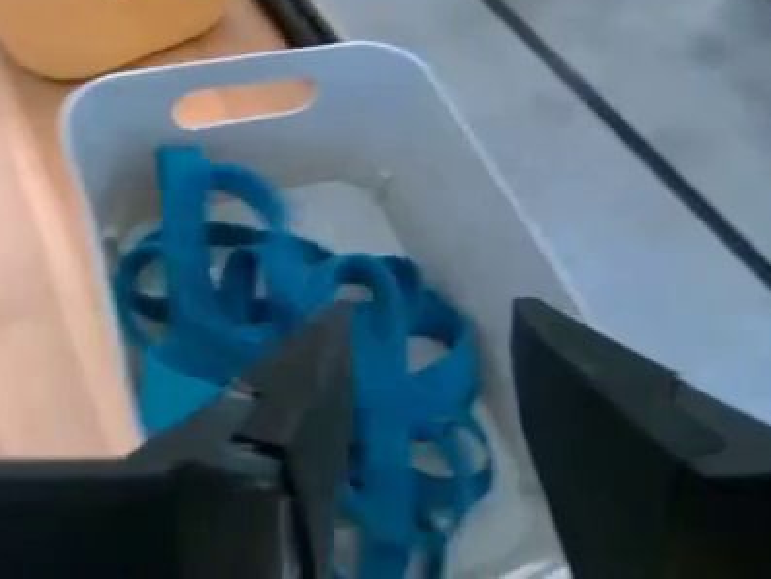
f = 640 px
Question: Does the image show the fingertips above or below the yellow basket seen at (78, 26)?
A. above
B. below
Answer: B. below

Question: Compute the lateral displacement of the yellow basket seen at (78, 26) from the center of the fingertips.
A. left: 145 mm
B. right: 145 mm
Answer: A. left: 145 mm

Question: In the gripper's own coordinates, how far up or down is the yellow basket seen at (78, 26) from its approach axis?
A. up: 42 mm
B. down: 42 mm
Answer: A. up: 42 mm

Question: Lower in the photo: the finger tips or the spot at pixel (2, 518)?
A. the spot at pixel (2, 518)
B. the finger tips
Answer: A. the spot at pixel (2, 518)

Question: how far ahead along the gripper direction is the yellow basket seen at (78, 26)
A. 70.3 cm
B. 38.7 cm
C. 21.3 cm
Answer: C. 21.3 cm

